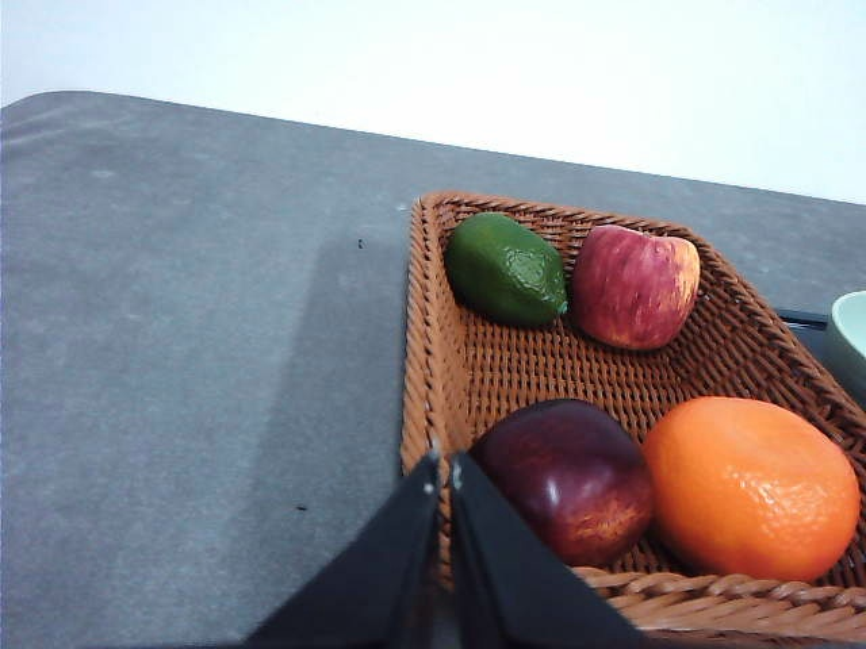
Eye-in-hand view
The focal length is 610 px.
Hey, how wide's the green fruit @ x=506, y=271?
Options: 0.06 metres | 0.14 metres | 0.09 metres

0.06 metres

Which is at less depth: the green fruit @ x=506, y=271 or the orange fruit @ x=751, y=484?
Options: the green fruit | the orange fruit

the orange fruit

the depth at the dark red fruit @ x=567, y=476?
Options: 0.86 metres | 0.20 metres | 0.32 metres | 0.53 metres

0.20 metres

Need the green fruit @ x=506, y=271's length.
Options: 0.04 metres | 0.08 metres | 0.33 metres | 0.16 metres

0.08 metres

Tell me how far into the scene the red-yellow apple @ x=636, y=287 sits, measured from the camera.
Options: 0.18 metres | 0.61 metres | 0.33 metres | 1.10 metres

0.33 metres

